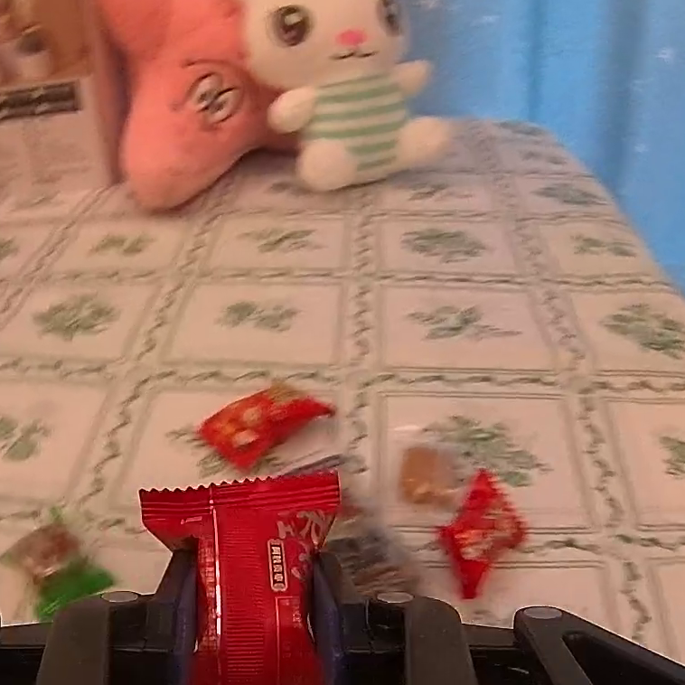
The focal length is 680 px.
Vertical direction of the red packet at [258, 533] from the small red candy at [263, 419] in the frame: down
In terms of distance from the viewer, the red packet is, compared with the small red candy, closer.
